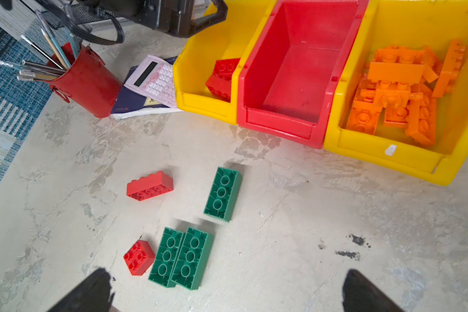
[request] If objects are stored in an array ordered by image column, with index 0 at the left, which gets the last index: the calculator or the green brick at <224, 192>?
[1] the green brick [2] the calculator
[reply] 1
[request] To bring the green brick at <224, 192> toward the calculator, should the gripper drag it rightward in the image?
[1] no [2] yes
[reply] 1
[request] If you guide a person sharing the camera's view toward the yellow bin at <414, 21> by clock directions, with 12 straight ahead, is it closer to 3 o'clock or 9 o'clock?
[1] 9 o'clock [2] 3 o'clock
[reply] 2
